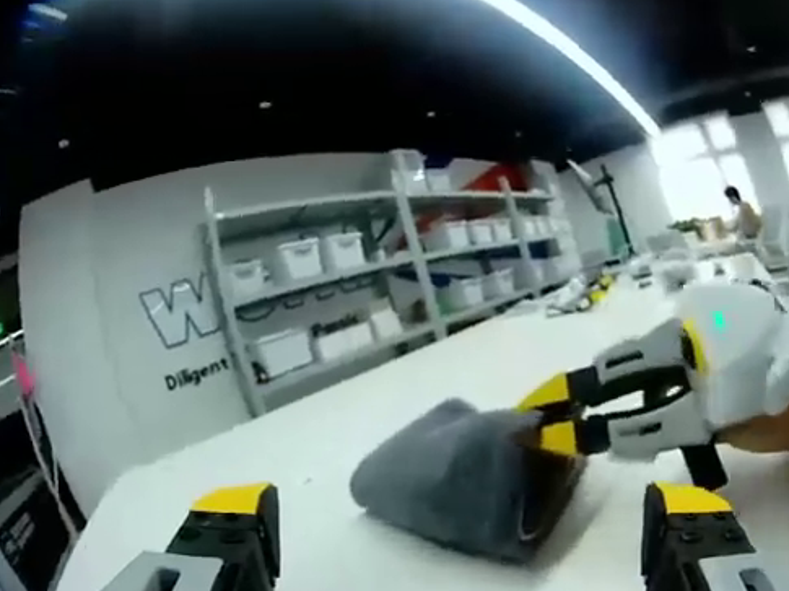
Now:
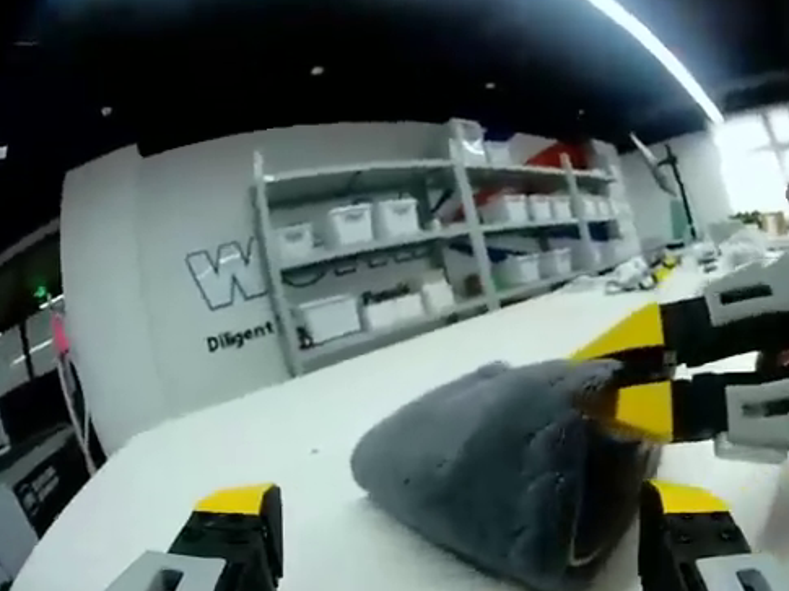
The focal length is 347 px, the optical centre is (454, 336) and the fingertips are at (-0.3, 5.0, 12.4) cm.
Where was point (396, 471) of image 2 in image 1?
[394, 489]
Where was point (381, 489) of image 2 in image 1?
[381, 504]
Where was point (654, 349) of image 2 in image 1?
[563, 402]
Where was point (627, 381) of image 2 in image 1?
[550, 421]
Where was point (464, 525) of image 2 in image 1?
[446, 520]
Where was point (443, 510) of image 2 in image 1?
[431, 513]
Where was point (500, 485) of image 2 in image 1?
[478, 491]
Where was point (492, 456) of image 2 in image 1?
[473, 474]
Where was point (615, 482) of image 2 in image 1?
[554, 480]
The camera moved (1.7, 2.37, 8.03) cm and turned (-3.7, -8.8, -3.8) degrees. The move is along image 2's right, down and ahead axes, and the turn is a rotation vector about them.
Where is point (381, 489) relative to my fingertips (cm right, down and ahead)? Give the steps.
In image 1: (381, 504)
Lens distortion: too large to triangulate
Depth by eye ≈ 20.7 cm
Right of the camera ≈ -4.8 cm
Down from the camera ≈ 9.9 cm
Offset = (right, down, depth) - fingertips = (-4.8, 9.9, 20.7) - (-0.3, 5.0, 12.4) = (-4.5, 4.9, 8.3) cm
Between the fingers? no
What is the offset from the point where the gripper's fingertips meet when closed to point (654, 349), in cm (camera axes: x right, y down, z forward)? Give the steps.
In image 1: (563, 402)
Lens distortion: too large to triangulate
Depth by eye ≈ 13.0 cm
Right of the camera ≈ 8.5 cm
Down from the camera ≈ 0.5 cm
Offset = (right, down, depth) - fingertips = (8.5, 0.5, 13.0) - (-0.3, 5.0, 12.4) = (8.8, -4.5, 0.6) cm
Between the fingers? no
